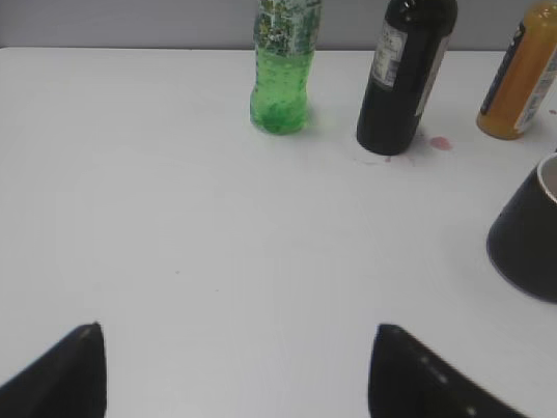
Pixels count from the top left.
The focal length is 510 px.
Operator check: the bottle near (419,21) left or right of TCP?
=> right
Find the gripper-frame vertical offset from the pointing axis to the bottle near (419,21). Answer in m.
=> 0.083 up
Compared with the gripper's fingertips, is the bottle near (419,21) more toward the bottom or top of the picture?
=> top
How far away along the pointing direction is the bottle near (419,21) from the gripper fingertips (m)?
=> 0.370
